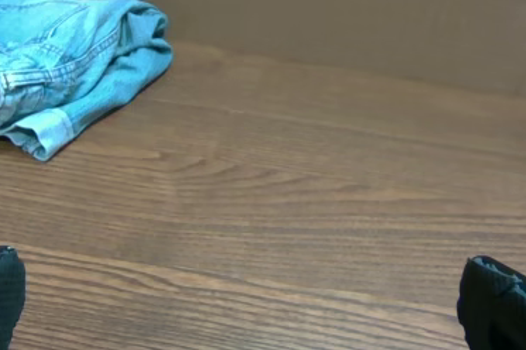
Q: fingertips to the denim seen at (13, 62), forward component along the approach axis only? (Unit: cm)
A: Approx. 26.8 cm.
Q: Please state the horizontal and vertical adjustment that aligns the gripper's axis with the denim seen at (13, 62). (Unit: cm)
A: The sideways and vertical offset from the gripper's axis to the denim seen at (13, 62) is 18.2 cm left and 5.1 cm down.
